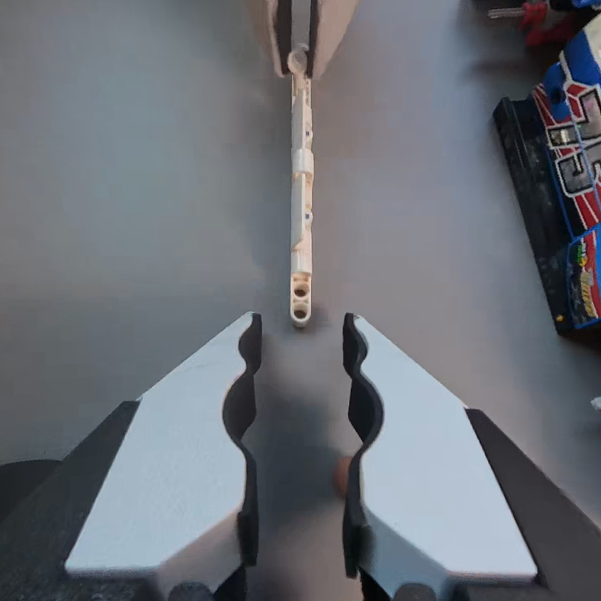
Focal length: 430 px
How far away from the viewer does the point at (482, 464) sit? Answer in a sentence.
From the lens, the point at (482, 464) is about 0.076 metres away.
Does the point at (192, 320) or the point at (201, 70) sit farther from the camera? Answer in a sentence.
Checking the point at (192, 320) against the point at (201, 70), the farther from the camera turns out to be the point at (201, 70).
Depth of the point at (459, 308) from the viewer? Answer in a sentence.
Along the camera's viewing axis, the point at (459, 308) is 0.167 metres out.
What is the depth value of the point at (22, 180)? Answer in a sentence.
The camera's distance to the point at (22, 180) comes out to 0.172 metres.
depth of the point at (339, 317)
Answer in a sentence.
The distance between the lens and the point at (339, 317) is 0.164 metres.
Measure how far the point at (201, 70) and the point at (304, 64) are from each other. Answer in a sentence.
The point at (201, 70) and the point at (304, 64) sit about 0.049 metres from each other.
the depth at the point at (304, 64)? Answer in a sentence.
The z-distance from the camera to the point at (304, 64) is 0.168 metres.
